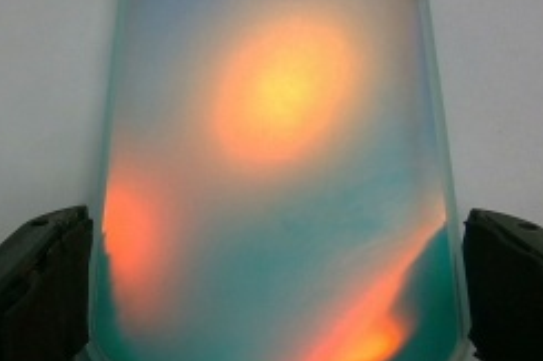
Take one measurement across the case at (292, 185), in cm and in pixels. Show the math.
Real size ≈ 7.6 cm
Endpoints: (101, 177), (453, 192)
Size in the image = √((453 - 101)² + (192 - 177)²) = 352 px
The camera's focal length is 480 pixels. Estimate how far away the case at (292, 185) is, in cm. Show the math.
Distance = focal length × real size / size in the image = 480 × 7.6 / 352 = 10.4 cm
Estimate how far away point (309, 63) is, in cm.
12.0
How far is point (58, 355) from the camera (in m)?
0.073
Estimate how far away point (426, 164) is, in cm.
10.3
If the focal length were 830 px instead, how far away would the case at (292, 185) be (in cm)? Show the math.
Distance = focal length × real size / size in the image = 830 × 7.6 / 352 = 17.9 cm
